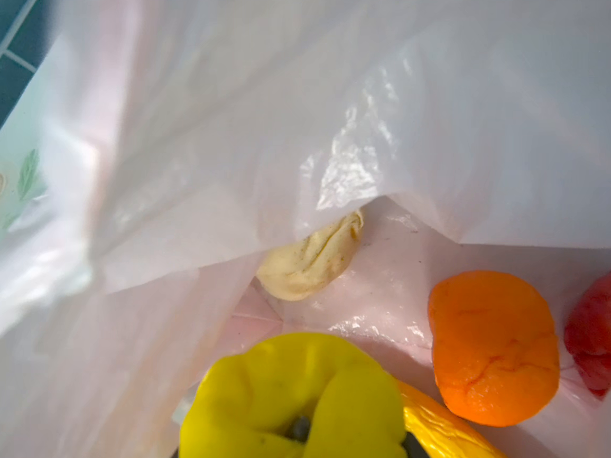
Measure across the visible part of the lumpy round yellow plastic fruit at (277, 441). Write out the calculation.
Actual size: about 5.0 cm
Edge pixels: (181, 441), (403, 441)
Size in the image = 403 - 181 = 222 px
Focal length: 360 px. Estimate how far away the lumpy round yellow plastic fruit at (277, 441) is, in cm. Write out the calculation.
Depth = focal length * actual size / size in the image = 360 * 5.0 / 222 = 8.1 cm
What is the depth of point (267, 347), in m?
0.095
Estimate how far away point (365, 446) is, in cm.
7.7
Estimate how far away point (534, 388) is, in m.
0.155
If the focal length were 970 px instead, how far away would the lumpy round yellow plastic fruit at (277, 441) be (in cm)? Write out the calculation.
Depth = focal length * actual size / size in the image = 970 * 5.0 / 222 = 21.8 cm
